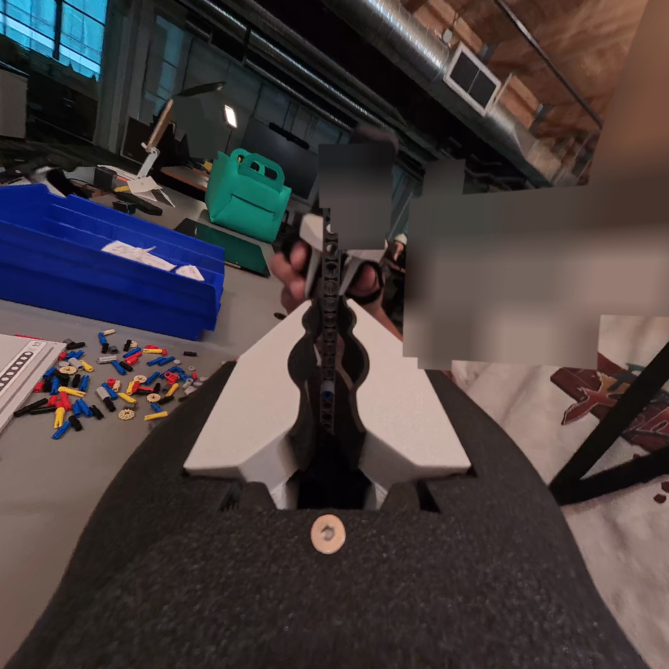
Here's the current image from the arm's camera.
[request] Could you check if point column 106, row 134 is closer to the camera than 10 m?
(A) No
(B) Yes
[reply] B
[request] Order point column 309, row 335 and point column 581, row 29 by distance to the camera: which is closest?
(A) point column 581, row 29
(B) point column 309, row 335
[reply] B
[request] Tell me the distance from the viewpoint to point column 114, row 7.
(A) 4.43 m
(B) 7.40 m
[reply] A
[request] Which is at a greater distance from the camera, point column 245, row 6 or point column 370, row 92?
(A) point column 245, row 6
(B) point column 370, row 92
[reply] B
[request] Guess how far point column 173, row 587 is from the lens.
[reply] 0.04 m
[request] Estimate how far point column 309, row 335 lies from point column 581, row 29 in the physical scene.
(A) 1.90 m
(B) 2.85 m
(C) 1.27 m
(D) 4.27 m
[reply] D
